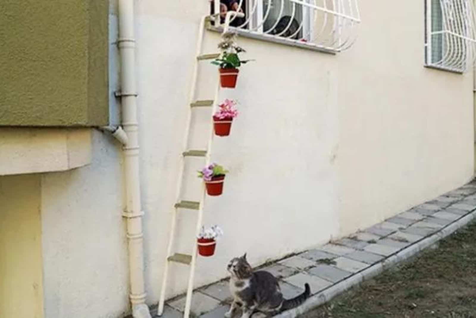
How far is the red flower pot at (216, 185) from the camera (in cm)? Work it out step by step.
Opposite edges: (216, 175), (216, 196)
Physical span: about 14.3 cm
Apparent span = 196 - 175 = 21 px
Focal length: about 460 px
Depth = focal length * physical span / apparent span = 460 * 14.3 / 21 = 313.2 cm
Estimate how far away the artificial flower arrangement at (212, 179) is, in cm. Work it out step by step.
Opposite edges: (212, 163), (212, 196)
Physical span: about 23.0 cm
Apparent span = 196 - 163 = 33 px
Depth = focal length * physical span / apparent span = 460 * 23.0 / 33 = 320.6 cm
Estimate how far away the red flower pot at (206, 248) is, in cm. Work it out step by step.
Opposite edges: (197, 245), (216, 245)
Physical span: about 13.0 cm
Apparent span = 216 - 197 = 19 px
Depth = focal length * physical span / apparent span = 460 * 13.0 / 19 = 314.7 cm
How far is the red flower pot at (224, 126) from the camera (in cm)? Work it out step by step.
Opposite edges: (213, 121), (232, 121)
Physical span: about 14.0 cm
Apparent span = 232 - 213 = 19 px
Depth = focal length * physical span / apparent span = 460 * 14.0 / 19 = 338.9 cm
